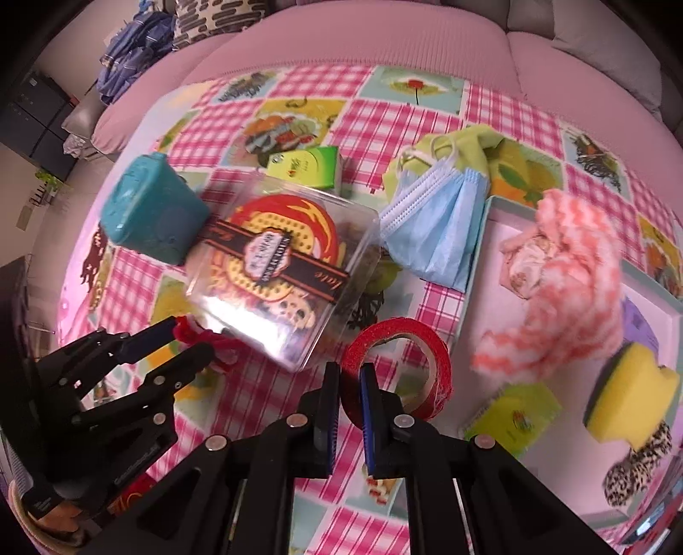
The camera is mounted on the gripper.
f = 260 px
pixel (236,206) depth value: 152mm
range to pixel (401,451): 71mm
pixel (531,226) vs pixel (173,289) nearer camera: Pixel (531,226)
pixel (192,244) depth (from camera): 228mm
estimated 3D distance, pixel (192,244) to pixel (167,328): 104mm
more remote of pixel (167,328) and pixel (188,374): Pixel (167,328)
